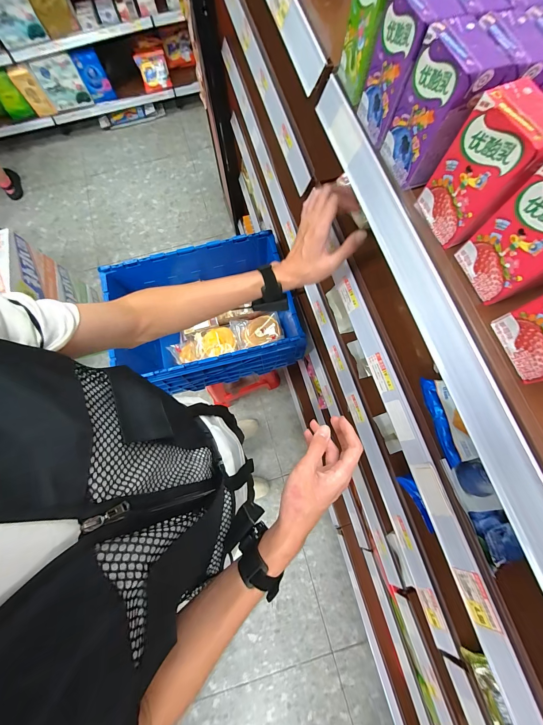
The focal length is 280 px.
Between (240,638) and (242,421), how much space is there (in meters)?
0.996

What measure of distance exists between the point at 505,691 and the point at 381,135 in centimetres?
72.5

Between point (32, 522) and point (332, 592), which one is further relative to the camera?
point (332, 592)

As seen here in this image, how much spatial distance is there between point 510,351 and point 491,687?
0.611 meters

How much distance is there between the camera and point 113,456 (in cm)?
25.5

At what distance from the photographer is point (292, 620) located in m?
1.316

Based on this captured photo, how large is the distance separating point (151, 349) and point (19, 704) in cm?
104.8

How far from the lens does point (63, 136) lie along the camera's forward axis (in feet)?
6.484

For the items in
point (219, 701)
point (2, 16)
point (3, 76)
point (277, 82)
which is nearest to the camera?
point (277, 82)

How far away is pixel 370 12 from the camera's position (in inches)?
11.27

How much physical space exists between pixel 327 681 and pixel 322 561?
19.16 inches

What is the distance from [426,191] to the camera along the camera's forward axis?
0.290 m

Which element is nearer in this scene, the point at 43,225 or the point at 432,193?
the point at 432,193

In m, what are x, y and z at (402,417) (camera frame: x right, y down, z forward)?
(0.207, 0.087, 0.435)

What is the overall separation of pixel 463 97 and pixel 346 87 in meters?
0.184

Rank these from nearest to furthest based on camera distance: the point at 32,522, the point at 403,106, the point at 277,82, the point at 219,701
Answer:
the point at 32,522
the point at 403,106
the point at 277,82
the point at 219,701

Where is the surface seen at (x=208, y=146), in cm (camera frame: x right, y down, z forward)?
(-46.4, -160.1, 203.9)

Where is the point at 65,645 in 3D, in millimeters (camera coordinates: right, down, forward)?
(-125, 172, 167)

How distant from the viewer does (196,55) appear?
3.275 ft

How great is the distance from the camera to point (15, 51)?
5.080 ft

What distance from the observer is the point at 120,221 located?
1874 millimetres

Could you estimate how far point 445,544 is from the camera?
397 mm

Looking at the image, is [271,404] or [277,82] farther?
[271,404]
